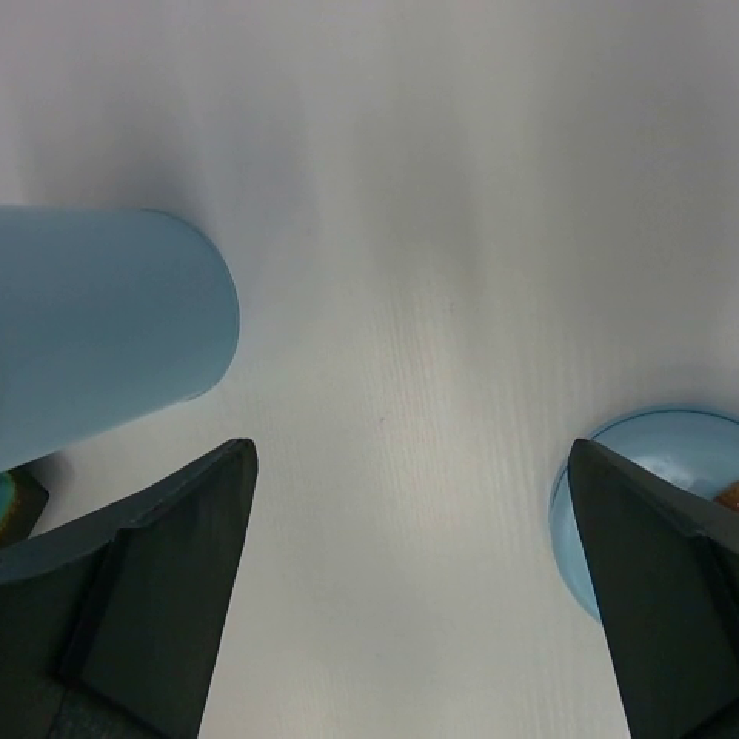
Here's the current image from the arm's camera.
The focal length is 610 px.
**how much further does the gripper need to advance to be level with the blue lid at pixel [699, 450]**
4.8cm or so.

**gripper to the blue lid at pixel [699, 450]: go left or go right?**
I'd say right.

